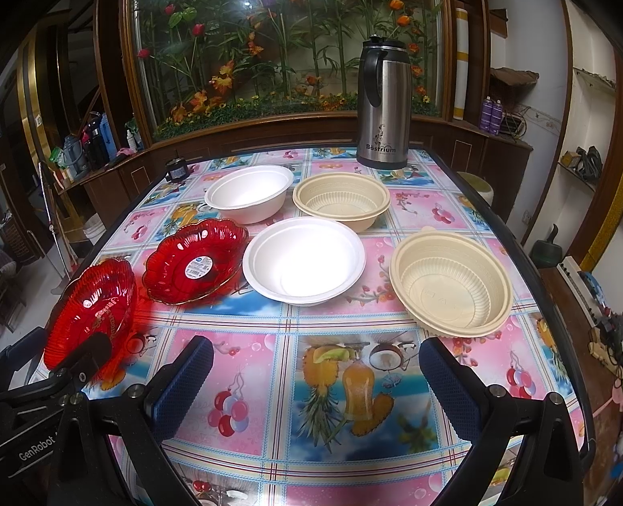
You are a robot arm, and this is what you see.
What is the depth value of the point at column 316, row 362?
[A] 219mm
[B] 99mm
[C] 147mm
[D] 327mm
[A] 219mm
What is the depth value of the point at column 408, row 320?
[A] 166mm
[B] 245mm
[B] 245mm
What is the depth value of the point at column 497, row 261?
[A] 232mm
[B] 111mm
[C] 488mm
[D] 1024mm
[A] 232mm
What is the depth value of the point at column 194, row 387?
[A] 82mm
[B] 129mm
[A] 82mm
